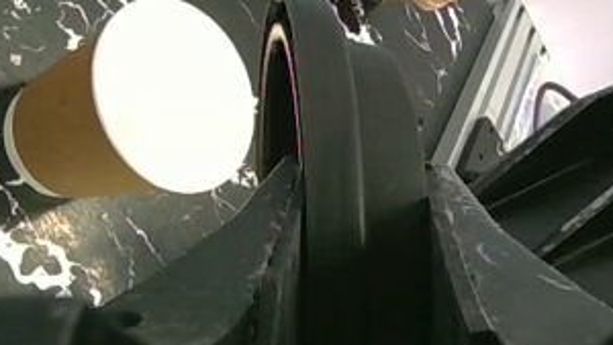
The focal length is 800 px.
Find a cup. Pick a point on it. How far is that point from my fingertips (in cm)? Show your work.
Where the fingertips would meet: pixel (374, 176), depth ≈ 14.9 cm
Cup: pixel (144, 111), depth ≈ 33.0 cm
Ahead = object depth - fingertip depth = 33.0 - 14.9 = 18.1 cm
Right of the fingertips ≈ -9.8 cm
Down from the fingertips ≈ -0.3 cm
Total distance = √(ahead² + right² + down²) = √(18.1² + (-9.8)² + (-0.3)²) = 20.6 cm
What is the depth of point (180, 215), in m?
0.449
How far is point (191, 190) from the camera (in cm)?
34.1
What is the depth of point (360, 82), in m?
0.132
